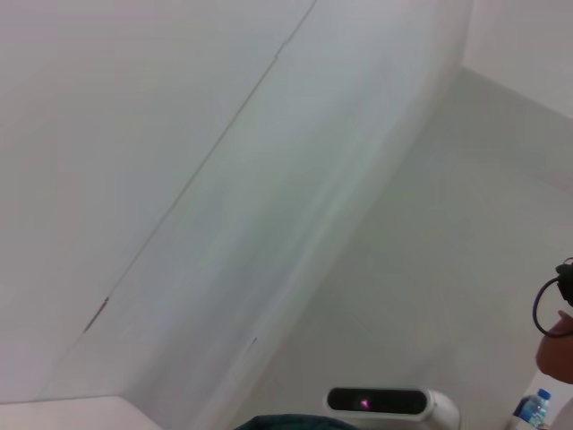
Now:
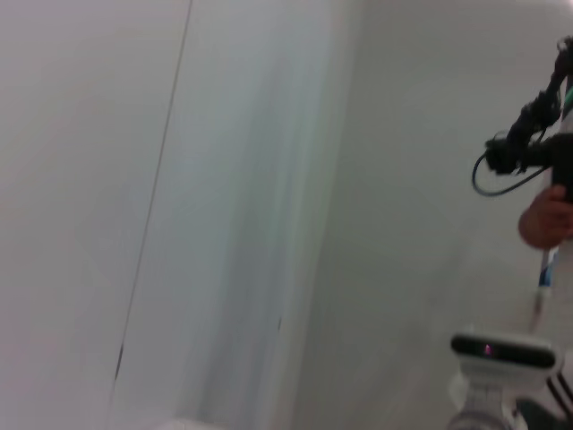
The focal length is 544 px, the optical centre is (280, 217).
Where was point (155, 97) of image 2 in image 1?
[256, 55]
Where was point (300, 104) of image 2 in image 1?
[367, 137]
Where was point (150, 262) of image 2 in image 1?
[174, 220]
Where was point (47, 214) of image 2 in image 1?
[105, 118]
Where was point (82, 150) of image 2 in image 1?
[169, 70]
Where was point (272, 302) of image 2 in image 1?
[256, 316]
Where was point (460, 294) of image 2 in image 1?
[435, 389]
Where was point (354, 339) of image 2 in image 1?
[312, 388]
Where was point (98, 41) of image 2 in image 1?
out of view
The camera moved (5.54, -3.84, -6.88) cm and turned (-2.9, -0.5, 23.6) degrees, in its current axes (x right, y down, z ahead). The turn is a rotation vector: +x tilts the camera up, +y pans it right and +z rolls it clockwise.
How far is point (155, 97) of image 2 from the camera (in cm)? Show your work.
In image 1: (256, 55)
Lens distortion: small
Corrected for the turn = (256, 55) rotated by (2.9, 0.5, -23.6) degrees = (191, 48)
Disparity in y = 48 - 97 = -49 px
Pixels from centre = 48 - 217 = -169 px
Depth = (focal length × move down - pixels from centre × move ahead) / disparity = (544 × (-3.84) - (-169) × (-6.88)) / (-49) = (-2088.96 - 1162.72) / (-49) = -3251.68 / (-49) = 66.4 cm
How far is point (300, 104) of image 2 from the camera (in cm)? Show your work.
In image 1: (367, 137)
Lens distortion: small
Corrected for the turn = (367, 137) rotated by (2.9, 0.5, -23.6) degrees = (327, 80)
Disparity in x = 327 - 300 = 27 px
Pixels from centre = 327 - 280 = 47 px
Depth = (focal length × move right - pixels from centre × move ahead) / disparity = (544 × 5.54 - 47 × (-6.88)) / 27 = (3013.76 - (-323.36)) / 27 = 3337.12 / 27 = 123.6 cm
